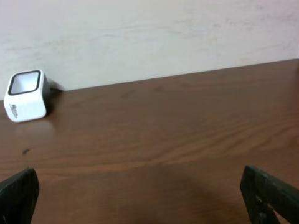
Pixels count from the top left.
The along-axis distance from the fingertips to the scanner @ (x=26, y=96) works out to 358 mm.
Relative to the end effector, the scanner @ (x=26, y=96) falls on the left.
